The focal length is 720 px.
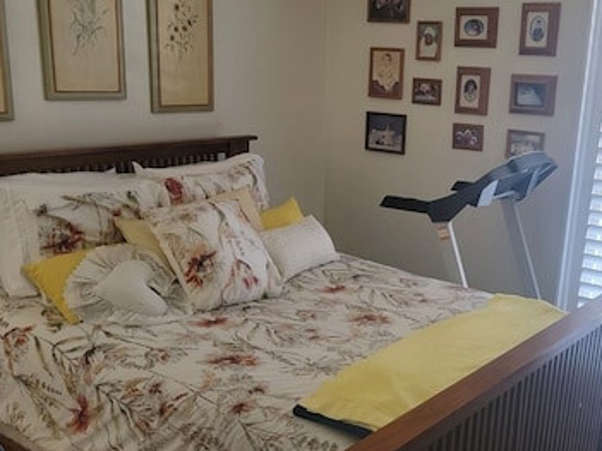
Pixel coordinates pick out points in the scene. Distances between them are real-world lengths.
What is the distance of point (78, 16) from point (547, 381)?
2.31m

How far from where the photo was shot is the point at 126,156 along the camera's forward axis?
325cm

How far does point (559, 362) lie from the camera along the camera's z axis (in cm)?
205

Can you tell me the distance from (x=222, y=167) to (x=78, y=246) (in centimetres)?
80

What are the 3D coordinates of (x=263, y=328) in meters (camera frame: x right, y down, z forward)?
(-0.12, 0.35, 2.46)

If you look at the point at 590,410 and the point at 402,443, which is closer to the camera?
the point at 402,443

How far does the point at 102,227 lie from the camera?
280 cm

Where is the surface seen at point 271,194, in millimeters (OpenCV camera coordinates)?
(-153, -168, 4057)

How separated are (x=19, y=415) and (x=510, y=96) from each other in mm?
2470

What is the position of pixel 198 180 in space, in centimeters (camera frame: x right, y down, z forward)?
(-42, -18, 314)

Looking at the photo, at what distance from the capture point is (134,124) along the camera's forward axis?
11.1 ft

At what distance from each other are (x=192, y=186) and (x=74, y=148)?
50 cm

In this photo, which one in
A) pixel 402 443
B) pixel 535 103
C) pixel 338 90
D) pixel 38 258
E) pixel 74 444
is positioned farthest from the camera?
pixel 338 90

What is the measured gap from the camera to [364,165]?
13.4 ft

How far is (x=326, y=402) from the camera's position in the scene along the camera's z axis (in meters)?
1.86

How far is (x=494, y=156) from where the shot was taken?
352 centimetres

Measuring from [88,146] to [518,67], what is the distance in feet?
6.45

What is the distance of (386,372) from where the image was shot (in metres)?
1.99

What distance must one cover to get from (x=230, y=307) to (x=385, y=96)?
5.75ft

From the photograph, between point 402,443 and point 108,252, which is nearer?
point 402,443

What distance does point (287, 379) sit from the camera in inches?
81.3

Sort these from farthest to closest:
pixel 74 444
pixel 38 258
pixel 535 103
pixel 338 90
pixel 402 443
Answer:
pixel 338 90 > pixel 535 103 > pixel 38 258 > pixel 74 444 > pixel 402 443

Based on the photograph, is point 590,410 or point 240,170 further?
point 240,170
